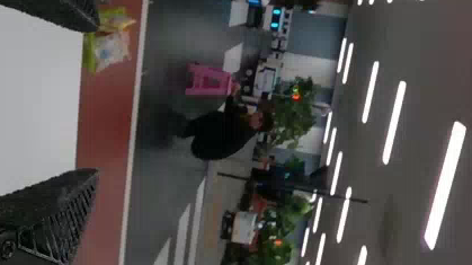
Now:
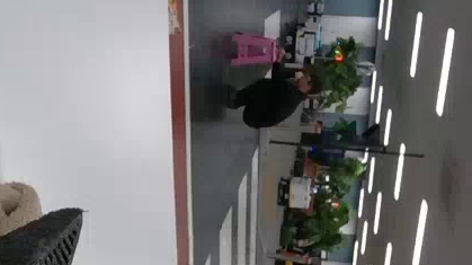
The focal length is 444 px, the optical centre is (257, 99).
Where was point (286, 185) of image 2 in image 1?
[231, 219]
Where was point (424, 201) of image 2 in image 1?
[364, 247]
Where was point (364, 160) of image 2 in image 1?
[312, 200]
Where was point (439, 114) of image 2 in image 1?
[385, 163]
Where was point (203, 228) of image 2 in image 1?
[136, 259]
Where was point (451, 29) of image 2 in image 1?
[403, 82]
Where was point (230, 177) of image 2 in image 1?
[172, 207]
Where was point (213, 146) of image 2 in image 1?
[156, 174]
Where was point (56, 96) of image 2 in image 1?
out of view
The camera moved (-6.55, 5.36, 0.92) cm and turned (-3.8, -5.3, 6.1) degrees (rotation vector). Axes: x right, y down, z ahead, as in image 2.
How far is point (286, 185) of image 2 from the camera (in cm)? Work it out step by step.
In image 1: (231, 219)
Lens distortion: small
With the camera's turn undone = (231, 219) rotated by (3.8, 5.3, -6.1) degrees = (283, 188)
Parallax in x = 283 − 286 = -3 px, too small to triangulate
Estimated depth ≈ 989.3 cm
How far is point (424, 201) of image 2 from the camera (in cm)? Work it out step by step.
In image 1: (364, 247)
Lens distortion: small
With the camera's turn undone = (364, 247) rotated by (3.8, 5.3, -6.1) degrees = (420, 204)
Parallax in x = 420 − 424 = -4 px, too small to triangulate
Estimated depth ≈ 724.3 cm
